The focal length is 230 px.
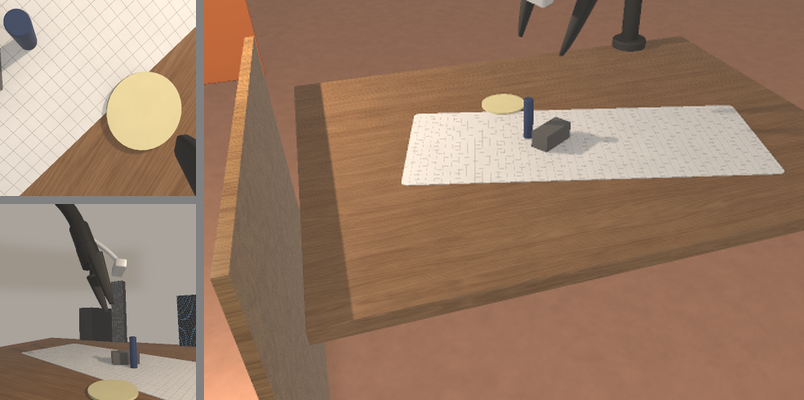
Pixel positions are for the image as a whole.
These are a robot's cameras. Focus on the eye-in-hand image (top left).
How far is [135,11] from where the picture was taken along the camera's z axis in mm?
268

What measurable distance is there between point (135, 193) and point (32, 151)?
0.14 m

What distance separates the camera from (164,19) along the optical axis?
27.6 cm

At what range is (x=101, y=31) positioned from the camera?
0.857ft

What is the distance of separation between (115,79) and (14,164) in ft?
0.50

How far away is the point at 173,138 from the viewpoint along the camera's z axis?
295mm

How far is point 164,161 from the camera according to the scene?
29.5cm

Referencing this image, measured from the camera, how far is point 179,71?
288mm

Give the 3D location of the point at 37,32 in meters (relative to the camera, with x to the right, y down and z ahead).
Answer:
(-0.066, -0.070, 0.246)

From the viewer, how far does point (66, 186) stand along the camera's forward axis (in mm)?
270

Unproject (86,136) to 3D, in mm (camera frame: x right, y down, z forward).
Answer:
(-14, 47, 270)

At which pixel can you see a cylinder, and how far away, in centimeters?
(20, 28), 16.4 centimeters

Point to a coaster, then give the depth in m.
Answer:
[143,110], 0.276 m

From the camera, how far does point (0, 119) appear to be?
246 millimetres
